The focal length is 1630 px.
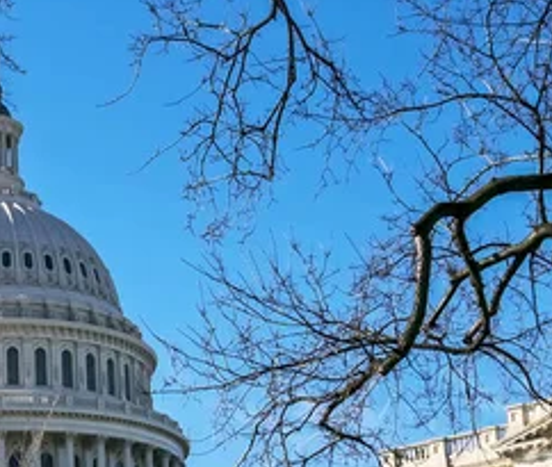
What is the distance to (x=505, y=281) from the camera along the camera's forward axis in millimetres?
9959

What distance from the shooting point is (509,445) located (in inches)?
2764

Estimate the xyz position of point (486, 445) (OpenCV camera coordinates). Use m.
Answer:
(9.47, 9.51, 72.71)

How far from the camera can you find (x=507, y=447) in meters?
70.4

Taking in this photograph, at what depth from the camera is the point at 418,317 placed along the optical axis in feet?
31.7

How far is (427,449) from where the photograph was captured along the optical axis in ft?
251

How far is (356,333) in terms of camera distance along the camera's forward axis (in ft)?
35.1

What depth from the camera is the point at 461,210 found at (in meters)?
9.45

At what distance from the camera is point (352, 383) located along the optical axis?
10549 mm

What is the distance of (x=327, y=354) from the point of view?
1074cm
